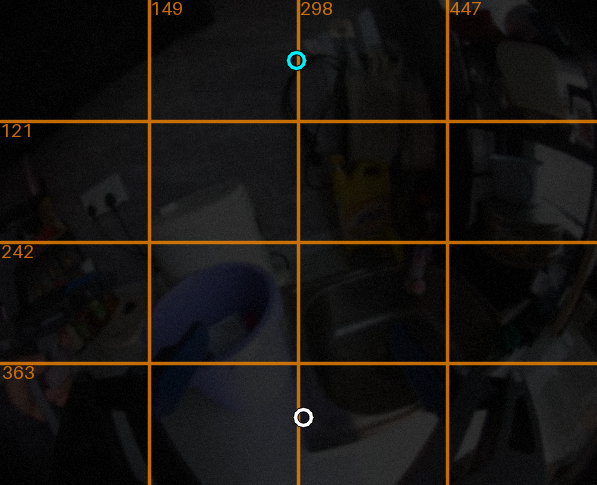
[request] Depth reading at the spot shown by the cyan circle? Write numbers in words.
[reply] Thirty-nine centimetres.
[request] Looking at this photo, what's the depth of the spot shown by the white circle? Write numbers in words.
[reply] Twenty-seven centimetres.
